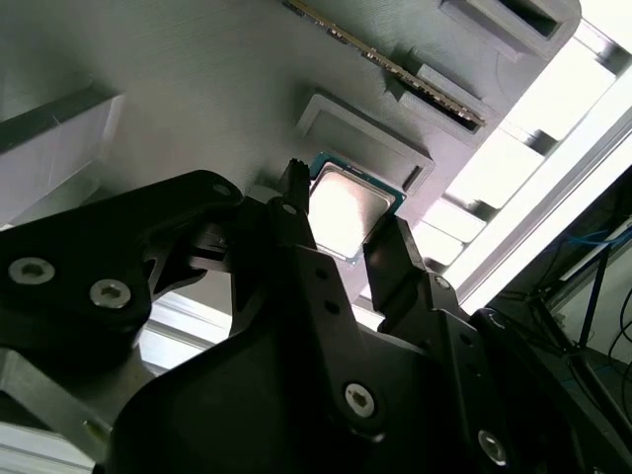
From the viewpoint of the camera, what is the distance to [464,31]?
0.477ft

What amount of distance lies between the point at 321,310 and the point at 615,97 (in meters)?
0.17

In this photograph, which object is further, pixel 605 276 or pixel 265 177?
pixel 605 276

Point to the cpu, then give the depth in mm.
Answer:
[347, 207], 153 mm

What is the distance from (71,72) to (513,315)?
4.414 feet

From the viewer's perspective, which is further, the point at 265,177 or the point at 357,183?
the point at 265,177

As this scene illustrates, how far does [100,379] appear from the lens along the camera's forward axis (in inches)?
2.55

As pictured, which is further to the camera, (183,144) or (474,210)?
(474,210)

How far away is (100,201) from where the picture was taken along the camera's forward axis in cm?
8.8

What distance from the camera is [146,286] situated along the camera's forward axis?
7.4 centimetres

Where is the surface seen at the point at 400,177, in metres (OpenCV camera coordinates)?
(0.037, -0.024, 0.168)

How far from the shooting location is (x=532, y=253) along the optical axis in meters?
0.21

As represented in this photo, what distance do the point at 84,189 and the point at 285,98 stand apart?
0.348 feet

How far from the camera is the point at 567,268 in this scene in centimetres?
118.4

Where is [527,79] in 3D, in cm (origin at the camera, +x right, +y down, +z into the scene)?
(8.5, -6.2, 15.5)

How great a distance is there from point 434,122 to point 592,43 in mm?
77

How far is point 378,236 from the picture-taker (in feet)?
0.52

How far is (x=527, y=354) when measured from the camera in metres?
0.10
